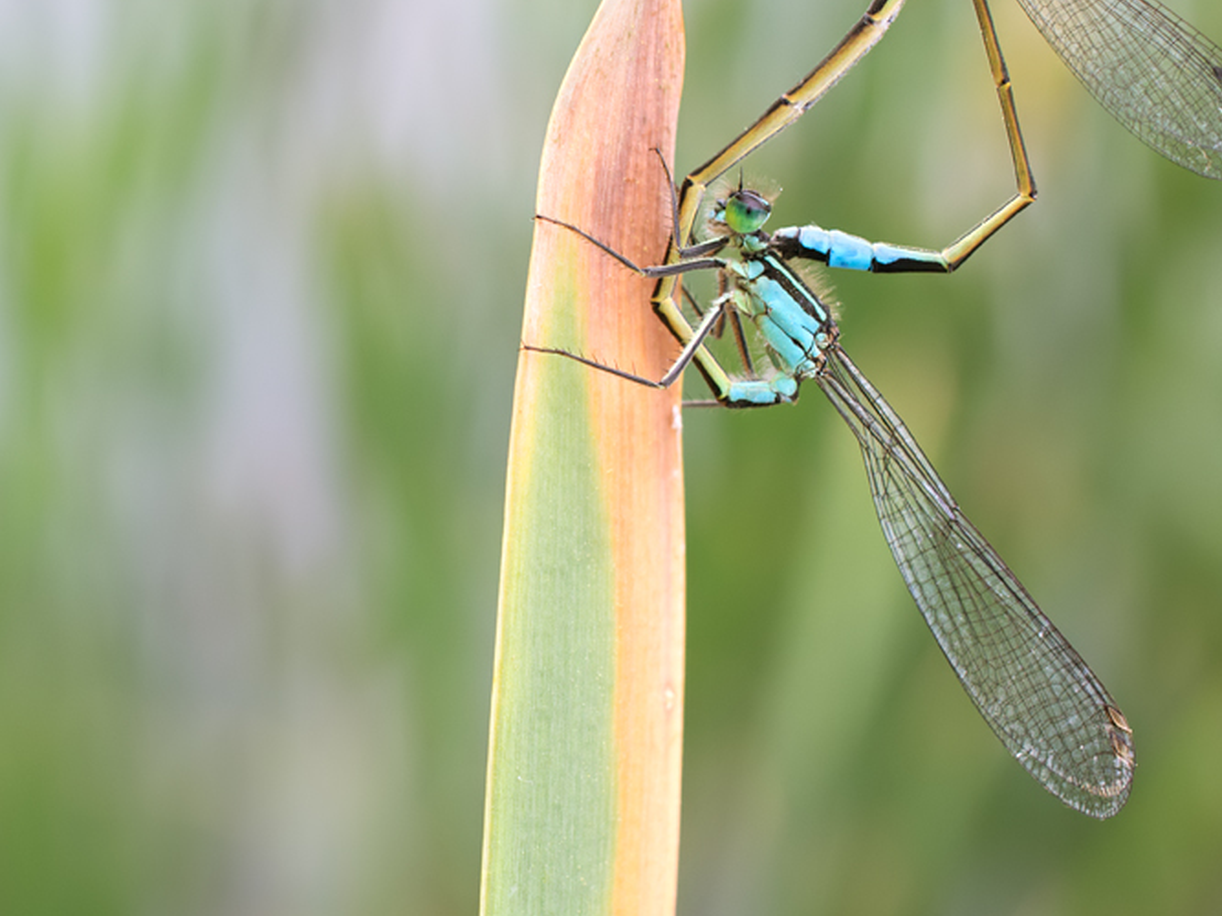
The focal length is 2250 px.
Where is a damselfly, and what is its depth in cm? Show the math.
Position in the image: (902, 488)
Endpoints: (704, 215), (1122, 805)
Apparent size = √((1122 - 704)² + (805 - 215)²) = 723 px
Physical size ≈ 2.4 cm
Depth = focal length · physical size / apparent size = 2250 · 2.4 / 723 = 7.5 cm
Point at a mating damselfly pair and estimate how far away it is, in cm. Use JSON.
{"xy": [801, 316], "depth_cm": 7.5}
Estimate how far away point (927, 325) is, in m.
0.107
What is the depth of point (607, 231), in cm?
5.2
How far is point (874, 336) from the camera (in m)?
0.105
